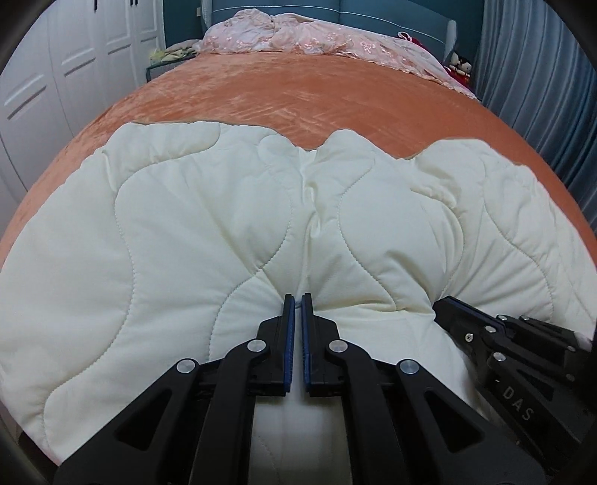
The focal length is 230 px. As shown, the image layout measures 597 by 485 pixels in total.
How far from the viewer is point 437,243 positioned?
0.404ft

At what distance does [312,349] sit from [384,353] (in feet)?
0.143

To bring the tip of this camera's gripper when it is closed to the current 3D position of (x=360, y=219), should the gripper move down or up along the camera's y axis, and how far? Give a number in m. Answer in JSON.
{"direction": "up", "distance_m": 0.049}

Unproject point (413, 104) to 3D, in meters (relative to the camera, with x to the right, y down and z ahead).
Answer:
(0.303, -0.363, 0.460)

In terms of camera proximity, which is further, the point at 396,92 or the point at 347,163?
the point at 396,92

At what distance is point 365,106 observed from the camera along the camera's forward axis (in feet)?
1.248

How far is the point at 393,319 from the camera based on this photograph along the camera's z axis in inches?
4.39

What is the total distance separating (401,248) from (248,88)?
1.613ft

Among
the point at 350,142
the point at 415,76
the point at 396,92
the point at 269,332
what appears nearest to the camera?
the point at 269,332

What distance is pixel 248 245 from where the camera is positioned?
0.124m

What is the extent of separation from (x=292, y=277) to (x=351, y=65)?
3.331ft

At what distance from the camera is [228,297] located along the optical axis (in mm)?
106

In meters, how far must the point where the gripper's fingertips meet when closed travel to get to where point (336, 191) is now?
0.073

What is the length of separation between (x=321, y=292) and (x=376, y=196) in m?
0.067

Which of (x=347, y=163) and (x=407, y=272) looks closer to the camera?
(x=407, y=272)

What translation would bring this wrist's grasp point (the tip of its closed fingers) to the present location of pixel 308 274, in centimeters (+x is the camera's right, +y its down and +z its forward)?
(0.6, -1.9, -0.6)

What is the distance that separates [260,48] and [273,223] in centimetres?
127.0

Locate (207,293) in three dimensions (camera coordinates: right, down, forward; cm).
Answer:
(-4.3, 2.3, 10.3)

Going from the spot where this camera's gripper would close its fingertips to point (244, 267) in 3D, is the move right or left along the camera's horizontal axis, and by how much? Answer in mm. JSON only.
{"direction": "left", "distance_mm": 27}

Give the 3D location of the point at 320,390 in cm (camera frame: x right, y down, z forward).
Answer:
(0.7, 4.5, 6.2)

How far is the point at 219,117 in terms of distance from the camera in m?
0.309

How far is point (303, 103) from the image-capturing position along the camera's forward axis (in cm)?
35.6

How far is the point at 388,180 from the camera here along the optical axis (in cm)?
14.2

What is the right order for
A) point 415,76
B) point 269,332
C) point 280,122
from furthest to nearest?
1. point 415,76
2. point 280,122
3. point 269,332

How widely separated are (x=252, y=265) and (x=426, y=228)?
10.4 centimetres

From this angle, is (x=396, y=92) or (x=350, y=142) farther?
(x=396, y=92)

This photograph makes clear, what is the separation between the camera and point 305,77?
503 mm
